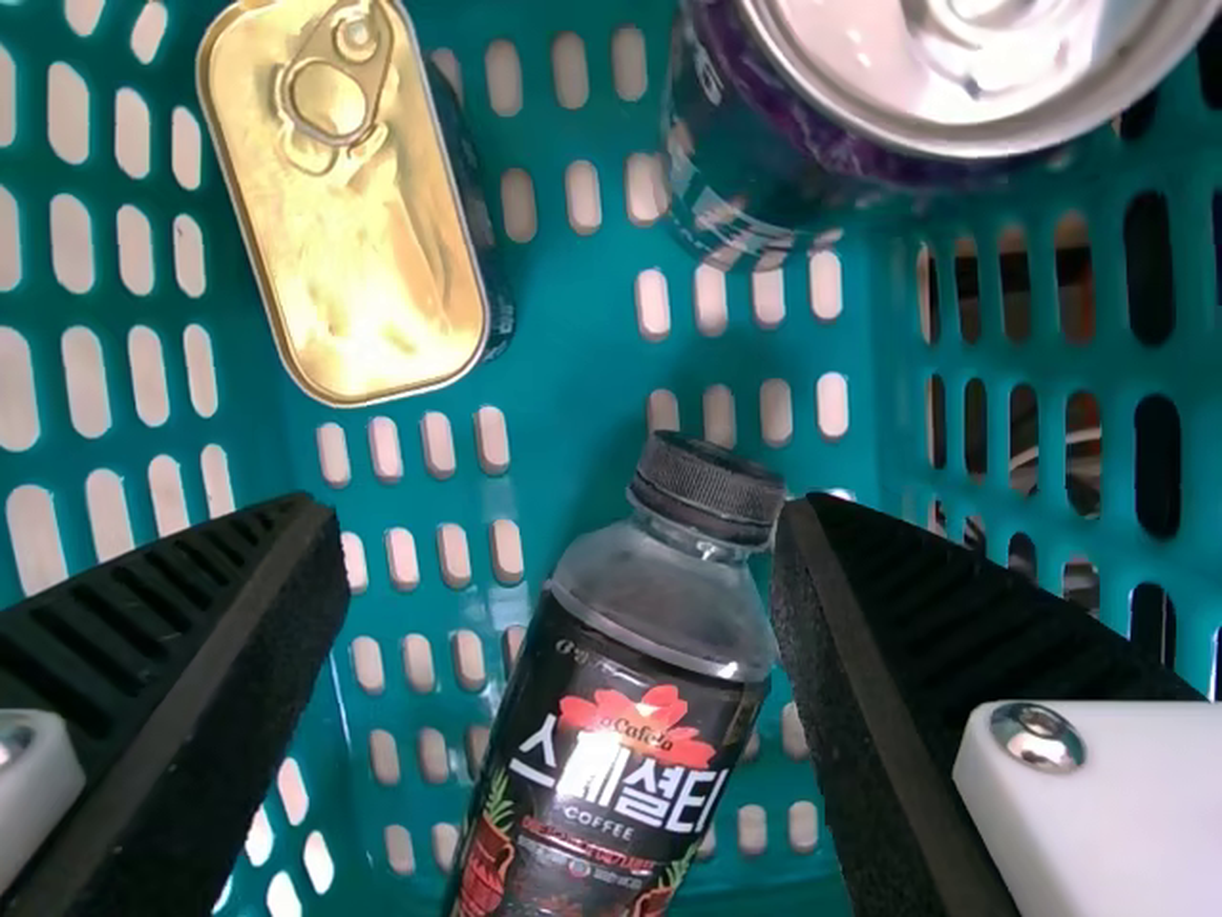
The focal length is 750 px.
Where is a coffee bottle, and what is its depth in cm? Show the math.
Position in the image: (623, 736)
Edge pixels: (520, 658), (744, 740)
Size in the image = sqrt((744 - 520)^2 + (740 - 658)^2) = 239 px
True size ≈ 6.0 cm
Distance from the camera = focal length * true size / size in the image = 750 * 6.0 / 239 = 18.8 cm
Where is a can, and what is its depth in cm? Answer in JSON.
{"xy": [993, 67], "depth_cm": 8.0}
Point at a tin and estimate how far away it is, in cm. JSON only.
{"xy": [354, 211], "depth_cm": 18.4}
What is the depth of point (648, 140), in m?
0.225
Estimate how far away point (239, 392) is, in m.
0.223
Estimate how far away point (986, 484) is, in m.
0.180
